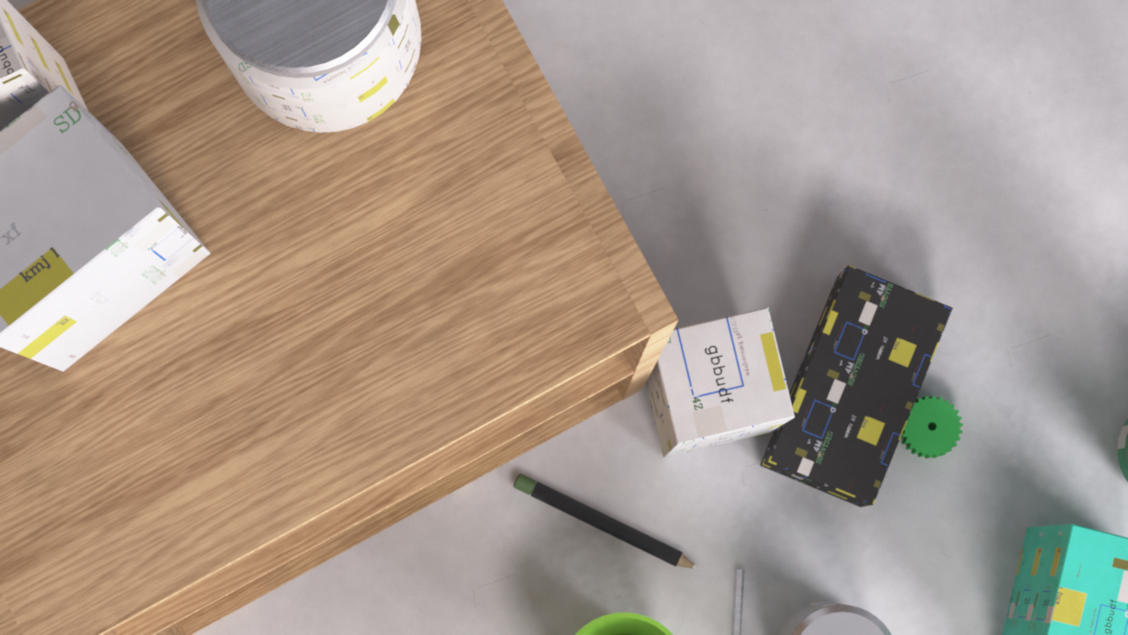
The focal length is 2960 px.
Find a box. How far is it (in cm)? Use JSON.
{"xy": [856, 386], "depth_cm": 177.1}
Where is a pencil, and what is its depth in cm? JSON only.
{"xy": [602, 521], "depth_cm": 183.1}
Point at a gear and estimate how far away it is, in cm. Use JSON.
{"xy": [939, 424], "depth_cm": 182.4}
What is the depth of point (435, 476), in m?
1.567
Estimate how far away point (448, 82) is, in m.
1.320
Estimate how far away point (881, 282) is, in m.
1.777
